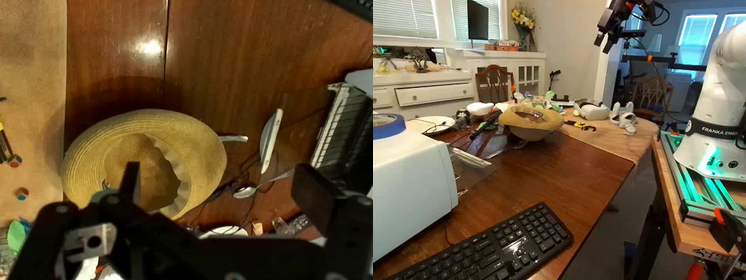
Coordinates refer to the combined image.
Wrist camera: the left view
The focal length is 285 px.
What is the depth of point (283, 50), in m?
0.59
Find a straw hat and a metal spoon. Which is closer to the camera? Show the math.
Straw hat: at (198, 144), depth ≈ 53.7 cm
Metal spoon: at (245, 192), depth ≈ 81.7 cm
Depths: 53.7 < 81.7
Closer: straw hat
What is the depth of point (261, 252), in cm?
8.9
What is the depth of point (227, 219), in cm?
88.6
